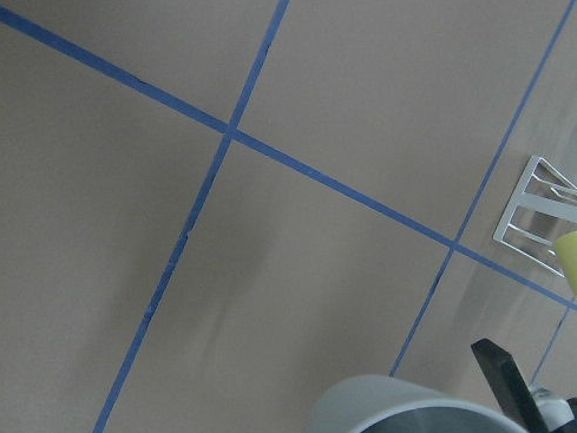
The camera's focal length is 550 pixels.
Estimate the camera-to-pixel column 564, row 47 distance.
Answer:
About 77.1 centimeters
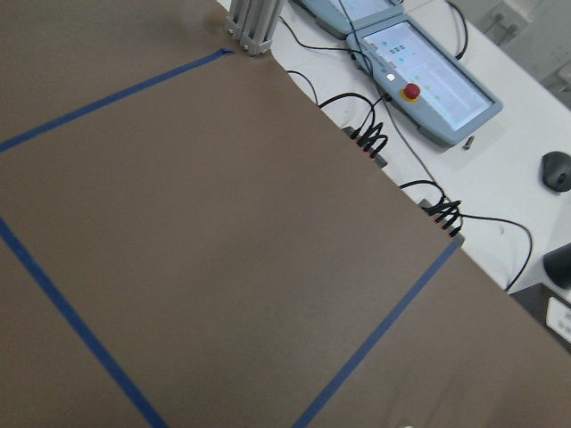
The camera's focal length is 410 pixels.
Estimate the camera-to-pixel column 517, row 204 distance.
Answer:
About 76.5 centimeters
